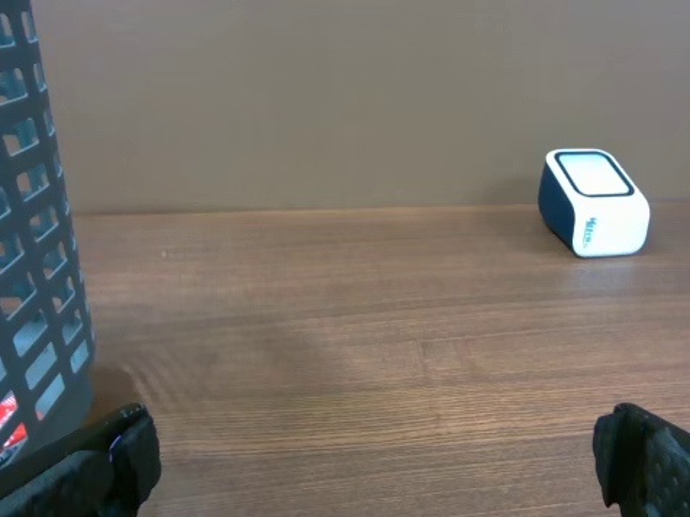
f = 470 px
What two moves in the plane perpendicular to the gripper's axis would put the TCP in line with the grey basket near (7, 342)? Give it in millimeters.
left 178 / down 60
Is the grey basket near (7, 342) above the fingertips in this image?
yes
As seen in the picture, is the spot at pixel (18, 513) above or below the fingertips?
below
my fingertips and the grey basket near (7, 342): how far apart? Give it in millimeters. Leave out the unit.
219
